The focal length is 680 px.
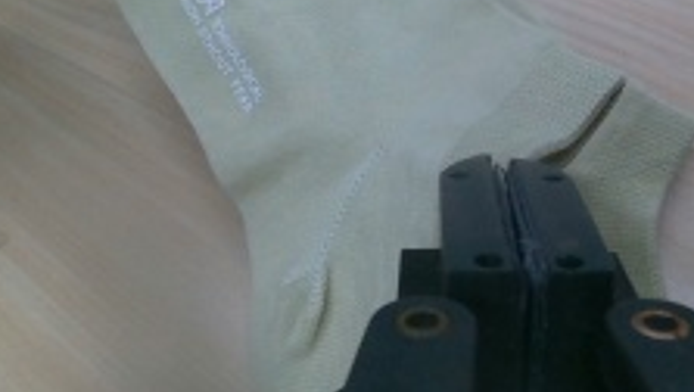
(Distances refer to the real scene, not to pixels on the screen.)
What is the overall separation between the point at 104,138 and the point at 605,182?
0.516 feet

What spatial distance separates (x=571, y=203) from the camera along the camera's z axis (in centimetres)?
8.8

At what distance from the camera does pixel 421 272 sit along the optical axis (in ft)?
0.285

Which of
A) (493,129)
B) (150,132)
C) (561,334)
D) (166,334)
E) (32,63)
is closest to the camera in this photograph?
(561,334)

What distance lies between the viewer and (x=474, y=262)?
78 millimetres

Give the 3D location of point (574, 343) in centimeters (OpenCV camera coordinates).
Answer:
(2.6, 1.7, 7.5)

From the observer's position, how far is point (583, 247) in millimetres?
78

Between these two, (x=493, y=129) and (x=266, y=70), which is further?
(x=266, y=70)

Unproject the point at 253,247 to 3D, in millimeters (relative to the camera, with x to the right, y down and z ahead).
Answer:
(-24, 13, 183)

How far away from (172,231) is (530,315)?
0.143 m

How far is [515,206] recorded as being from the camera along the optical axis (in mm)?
92

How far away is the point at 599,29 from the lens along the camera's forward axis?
0.200 meters

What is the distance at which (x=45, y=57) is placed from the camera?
10.19 inches

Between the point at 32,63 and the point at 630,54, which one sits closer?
the point at 630,54

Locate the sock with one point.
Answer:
(312,35)

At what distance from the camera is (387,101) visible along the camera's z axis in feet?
0.571

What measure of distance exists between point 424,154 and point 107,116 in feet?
0.401

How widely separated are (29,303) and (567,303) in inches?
6.76
